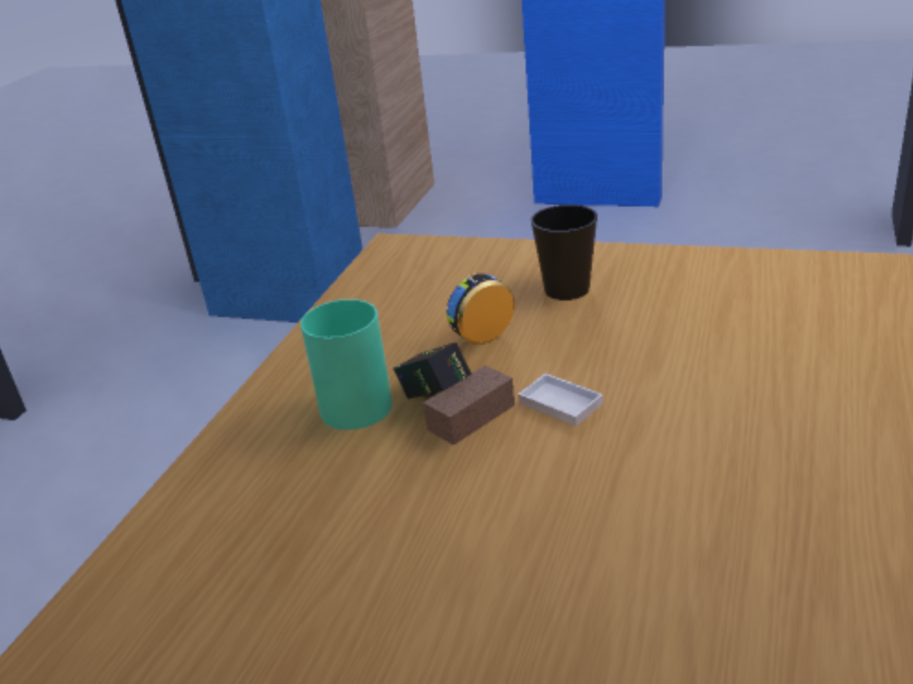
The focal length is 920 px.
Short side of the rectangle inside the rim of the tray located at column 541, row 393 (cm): 4.7
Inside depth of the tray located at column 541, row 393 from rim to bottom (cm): 1.1
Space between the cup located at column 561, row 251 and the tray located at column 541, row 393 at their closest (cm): 19.6
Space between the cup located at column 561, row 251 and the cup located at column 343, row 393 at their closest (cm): 27.8
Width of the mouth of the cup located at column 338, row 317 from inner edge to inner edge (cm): 8.1
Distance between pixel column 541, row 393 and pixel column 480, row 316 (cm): 14.1
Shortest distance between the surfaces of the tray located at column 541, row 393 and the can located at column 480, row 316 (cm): 11.7
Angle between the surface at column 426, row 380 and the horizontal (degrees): 89
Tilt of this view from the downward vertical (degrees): 59
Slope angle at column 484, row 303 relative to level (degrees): 90
